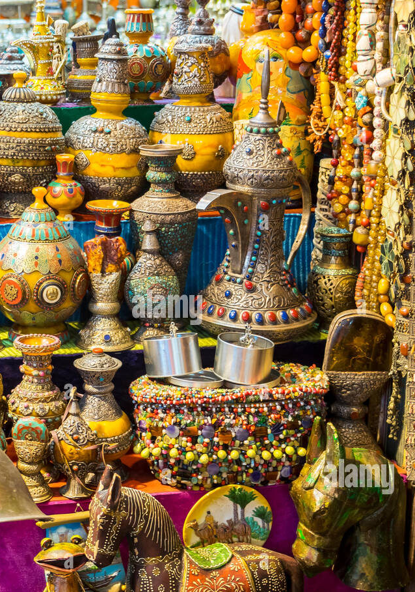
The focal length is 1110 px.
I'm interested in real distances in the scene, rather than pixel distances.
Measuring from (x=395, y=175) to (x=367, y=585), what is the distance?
1.31 meters

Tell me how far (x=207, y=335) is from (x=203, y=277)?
0.32m

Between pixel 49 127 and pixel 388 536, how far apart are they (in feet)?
5.92

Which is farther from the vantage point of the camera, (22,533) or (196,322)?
(196,322)

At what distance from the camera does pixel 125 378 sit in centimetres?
387

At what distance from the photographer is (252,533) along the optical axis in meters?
3.63

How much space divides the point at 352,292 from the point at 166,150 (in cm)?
83

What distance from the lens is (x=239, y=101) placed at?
437cm

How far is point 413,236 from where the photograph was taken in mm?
3586

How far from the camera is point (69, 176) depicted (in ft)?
12.9

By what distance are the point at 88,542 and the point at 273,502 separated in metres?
0.75

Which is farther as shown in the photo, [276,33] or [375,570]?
[276,33]

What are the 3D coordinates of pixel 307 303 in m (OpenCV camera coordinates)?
(0.35, 0.03, 3.91)

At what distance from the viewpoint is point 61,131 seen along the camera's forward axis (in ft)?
13.1

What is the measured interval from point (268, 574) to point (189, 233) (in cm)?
123

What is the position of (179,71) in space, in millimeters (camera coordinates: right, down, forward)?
(-104, -823, 4123)

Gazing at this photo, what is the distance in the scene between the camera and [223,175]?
13.5ft

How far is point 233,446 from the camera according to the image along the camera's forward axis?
3.54m

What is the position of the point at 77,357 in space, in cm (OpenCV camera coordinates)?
(-44, 21, 377)

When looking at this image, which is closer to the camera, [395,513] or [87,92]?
[395,513]

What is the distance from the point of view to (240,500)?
3587mm
